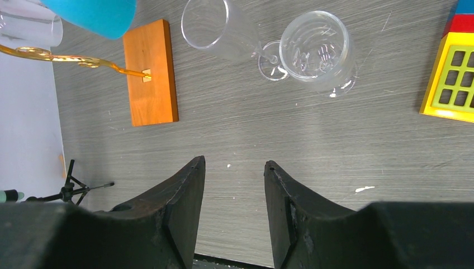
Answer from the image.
[request] Left of the end effector or right of it, where's the yellow toy block at pixel (448,102)?
[reply] right
[request] The yellow toy block at pixel (448,102): how far in front of the fingers, along the direction the hand points in cm? Digits only.
[reply] 12.8
